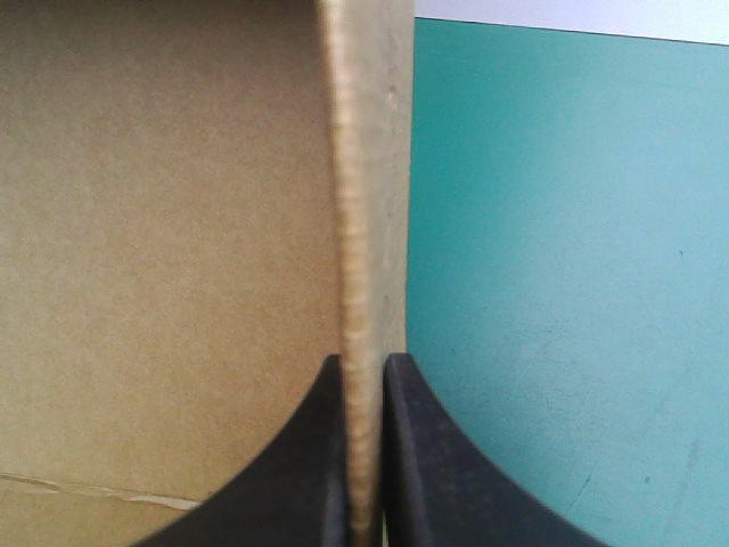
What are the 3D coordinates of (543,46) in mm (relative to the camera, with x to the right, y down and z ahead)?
(181, -201, 567)

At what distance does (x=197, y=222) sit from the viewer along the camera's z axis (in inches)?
8.07

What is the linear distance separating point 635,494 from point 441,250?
0.762 feet

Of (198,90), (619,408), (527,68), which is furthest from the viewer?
(527,68)

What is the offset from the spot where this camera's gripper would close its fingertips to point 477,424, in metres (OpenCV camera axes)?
(0.086, 0.103, 0.307)

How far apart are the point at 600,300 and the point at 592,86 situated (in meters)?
0.212

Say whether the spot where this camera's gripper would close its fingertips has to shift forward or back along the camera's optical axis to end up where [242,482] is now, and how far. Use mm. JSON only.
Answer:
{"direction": "back", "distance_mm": 49}

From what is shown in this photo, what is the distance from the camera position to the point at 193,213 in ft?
0.672

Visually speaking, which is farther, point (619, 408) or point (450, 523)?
point (619, 408)

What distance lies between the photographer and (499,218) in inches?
19.65

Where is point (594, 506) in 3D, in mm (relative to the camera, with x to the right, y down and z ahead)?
(156, 175, 384)

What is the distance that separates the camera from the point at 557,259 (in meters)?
0.467

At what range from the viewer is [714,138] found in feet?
1.546

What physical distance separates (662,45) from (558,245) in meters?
0.224

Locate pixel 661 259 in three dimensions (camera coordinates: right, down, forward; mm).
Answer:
(232, 10, 442)

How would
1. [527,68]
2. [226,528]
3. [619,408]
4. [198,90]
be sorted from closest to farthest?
[226,528] → [198,90] → [619,408] → [527,68]

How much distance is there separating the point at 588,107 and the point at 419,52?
0.630 ft

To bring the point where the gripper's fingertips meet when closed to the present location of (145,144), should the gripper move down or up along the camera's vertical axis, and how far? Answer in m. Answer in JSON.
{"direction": "up", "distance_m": 0.069}

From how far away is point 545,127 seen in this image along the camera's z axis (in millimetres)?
525

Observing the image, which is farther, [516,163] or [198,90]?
[516,163]

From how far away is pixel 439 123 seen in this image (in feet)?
1.853

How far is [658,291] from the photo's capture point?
0.432m

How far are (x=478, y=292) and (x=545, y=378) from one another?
8.7 centimetres

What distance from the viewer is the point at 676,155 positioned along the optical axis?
18.71 inches

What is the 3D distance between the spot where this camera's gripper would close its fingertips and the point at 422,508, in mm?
56

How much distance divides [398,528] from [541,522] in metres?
0.027
